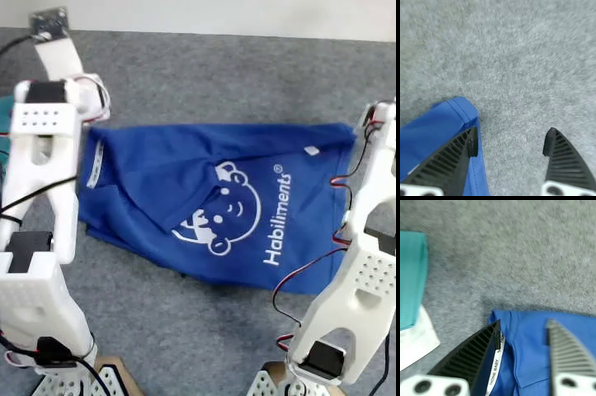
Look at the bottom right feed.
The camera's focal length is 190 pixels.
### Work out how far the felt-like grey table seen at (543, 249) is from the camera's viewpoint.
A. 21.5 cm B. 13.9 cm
A.

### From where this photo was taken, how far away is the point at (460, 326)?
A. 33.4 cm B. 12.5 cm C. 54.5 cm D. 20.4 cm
D.

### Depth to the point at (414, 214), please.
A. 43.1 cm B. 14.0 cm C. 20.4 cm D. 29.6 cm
C.

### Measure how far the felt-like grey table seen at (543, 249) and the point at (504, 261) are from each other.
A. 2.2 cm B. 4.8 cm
B.

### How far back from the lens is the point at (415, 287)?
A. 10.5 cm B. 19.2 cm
B.

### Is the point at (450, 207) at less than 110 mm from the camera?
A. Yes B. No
B.

